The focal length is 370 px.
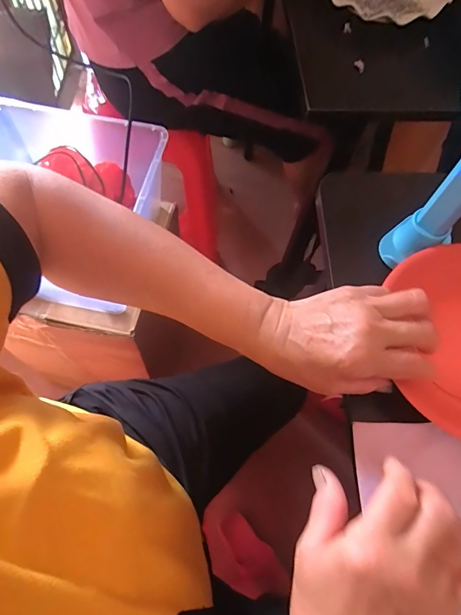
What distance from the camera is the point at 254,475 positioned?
95.8 centimetres

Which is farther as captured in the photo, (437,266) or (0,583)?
(437,266)

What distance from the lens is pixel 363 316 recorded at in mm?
278

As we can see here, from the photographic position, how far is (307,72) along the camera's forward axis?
0.62 meters

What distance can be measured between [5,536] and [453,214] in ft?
1.32

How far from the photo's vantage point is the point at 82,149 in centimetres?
68.5

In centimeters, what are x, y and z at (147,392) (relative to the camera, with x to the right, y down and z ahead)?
(-11.3, 11.9, 49.2)

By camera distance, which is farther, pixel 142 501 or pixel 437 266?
pixel 437 266

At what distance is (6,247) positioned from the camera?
260mm

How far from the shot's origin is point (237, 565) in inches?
32.29

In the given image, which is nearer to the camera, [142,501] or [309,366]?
[142,501]

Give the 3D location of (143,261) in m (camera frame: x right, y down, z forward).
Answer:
(-0.070, -0.034, 0.306)

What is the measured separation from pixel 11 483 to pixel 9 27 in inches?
41.20

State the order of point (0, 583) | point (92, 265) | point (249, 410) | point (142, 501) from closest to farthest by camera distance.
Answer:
1. point (0, 583)
2. point (142, 501)
3. point (92, 265)
4. point (249, 410)

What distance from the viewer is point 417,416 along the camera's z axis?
318mm

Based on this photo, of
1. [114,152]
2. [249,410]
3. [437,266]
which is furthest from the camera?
[114,152]

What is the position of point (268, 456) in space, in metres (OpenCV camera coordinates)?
(0.104, 0.411, 0.978)

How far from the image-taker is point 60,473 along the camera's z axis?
0.18 meters

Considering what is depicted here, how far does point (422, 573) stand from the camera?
0.20m

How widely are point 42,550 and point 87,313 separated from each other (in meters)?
0.51

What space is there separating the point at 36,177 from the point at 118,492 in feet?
0.78

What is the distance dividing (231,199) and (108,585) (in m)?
1.39

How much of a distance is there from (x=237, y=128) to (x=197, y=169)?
0.13 m
